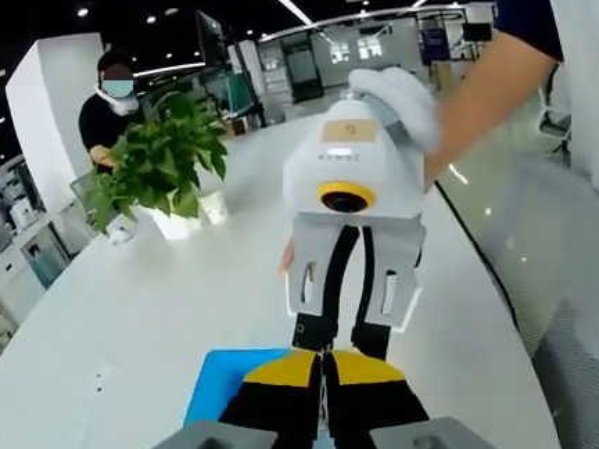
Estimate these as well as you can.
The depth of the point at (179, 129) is 1.9 feet.
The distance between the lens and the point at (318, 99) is 17.5 feet.
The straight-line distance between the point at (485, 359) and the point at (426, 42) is 19.8 feet.
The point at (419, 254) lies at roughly 0.5 feet from the camera.
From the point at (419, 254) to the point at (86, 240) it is 10.3 feet.
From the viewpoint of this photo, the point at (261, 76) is 17.1 feet away.
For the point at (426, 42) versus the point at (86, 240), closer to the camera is the point at (86, 240).
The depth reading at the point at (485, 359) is 0.8 feet.
